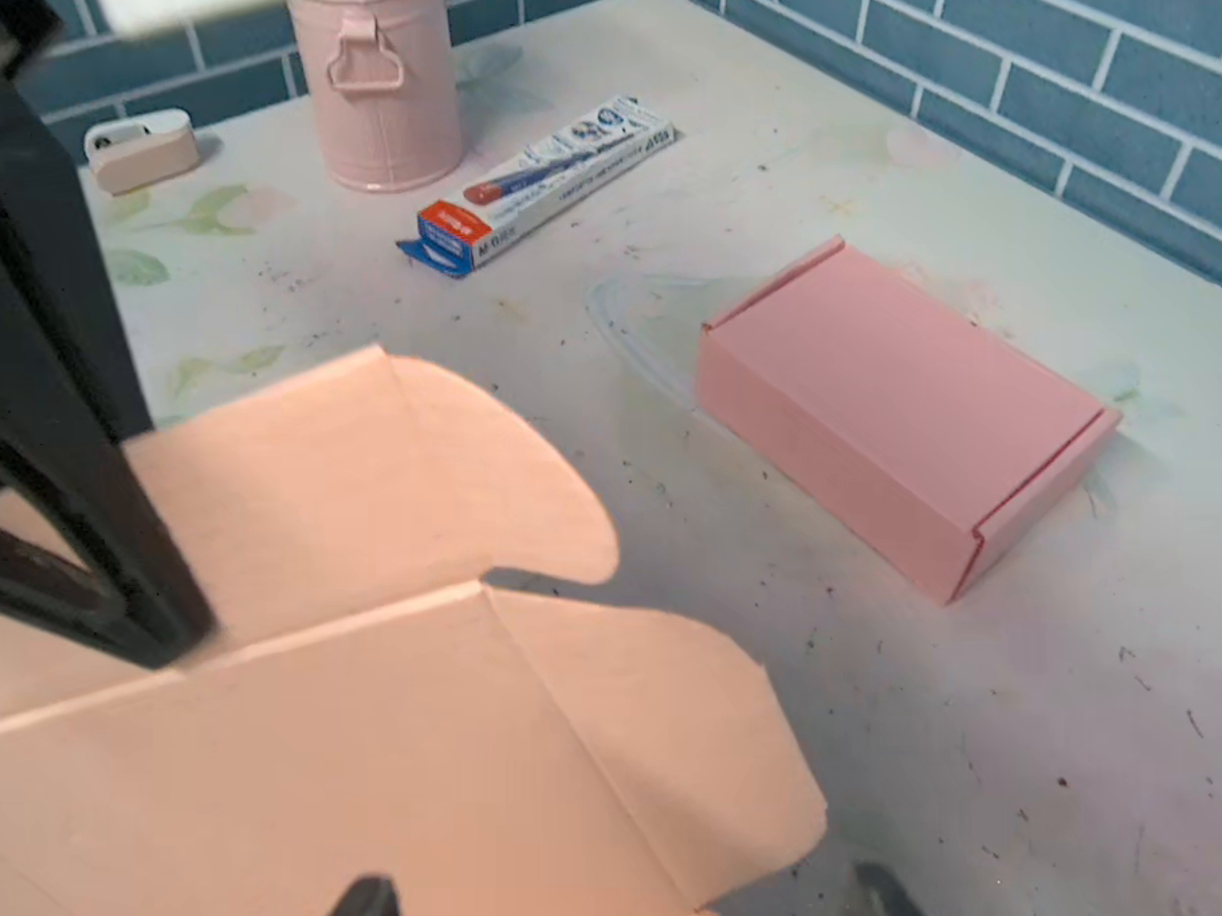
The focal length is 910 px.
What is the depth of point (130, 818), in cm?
18.1
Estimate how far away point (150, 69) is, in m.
0.654
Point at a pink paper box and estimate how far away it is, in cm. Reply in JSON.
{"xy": [918, 425], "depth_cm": 38.2}
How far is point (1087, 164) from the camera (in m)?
0.591
